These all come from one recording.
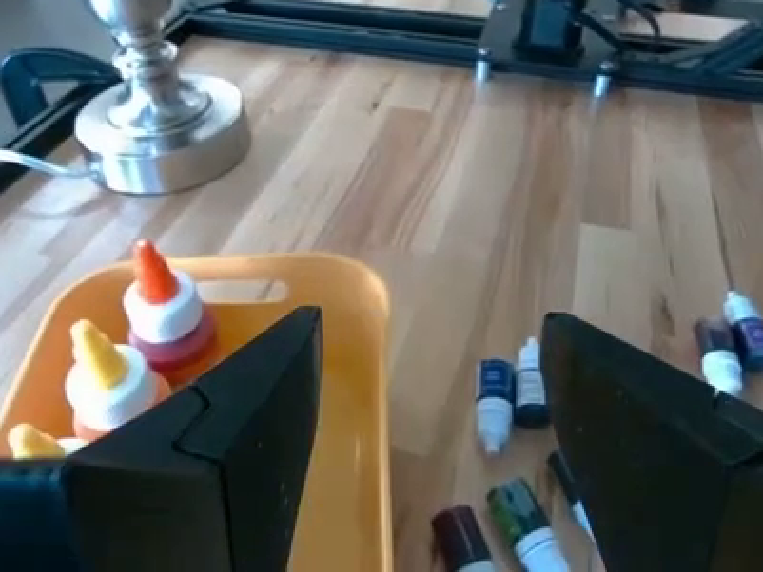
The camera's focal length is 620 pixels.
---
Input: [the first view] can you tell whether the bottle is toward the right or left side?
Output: right
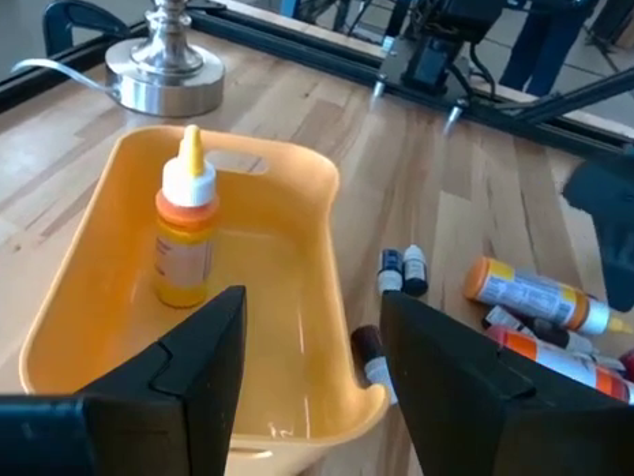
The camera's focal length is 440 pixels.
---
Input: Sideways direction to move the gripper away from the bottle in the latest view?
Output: right
